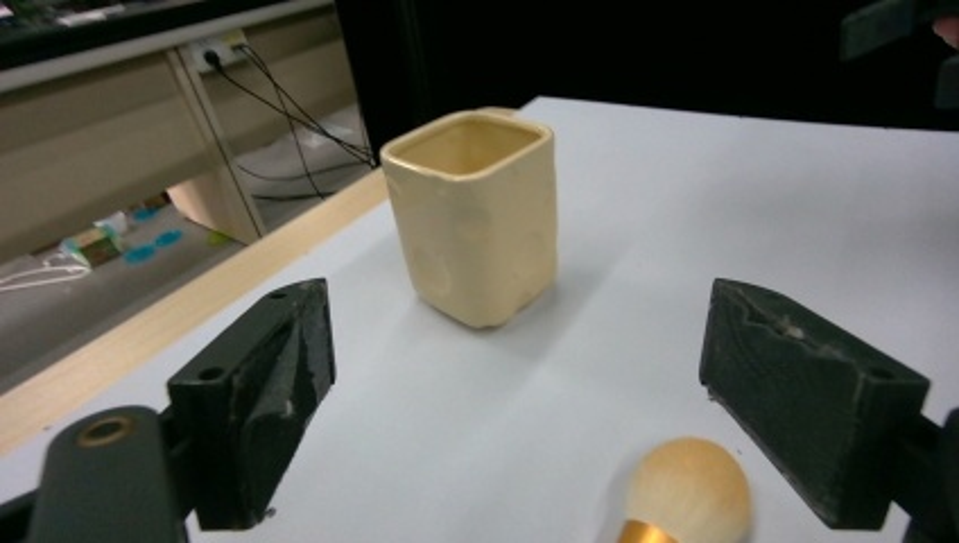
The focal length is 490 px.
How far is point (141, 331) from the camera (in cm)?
38.9
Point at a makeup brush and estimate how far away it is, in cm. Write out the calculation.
Position in the image: (688, 503)
Opposite edges: (629, 489), (747, 489)
Apparent size = 747 - 629 = 118 px
Actual size ≈ 4.6 cm
Depth = focal length * actual size / apparent size = 490 * 4.6 / 118 = 19.1 cm
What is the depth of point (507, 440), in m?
0.25
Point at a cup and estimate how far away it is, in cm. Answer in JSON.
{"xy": [458, 265], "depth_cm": 28.3}
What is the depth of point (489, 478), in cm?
23.7
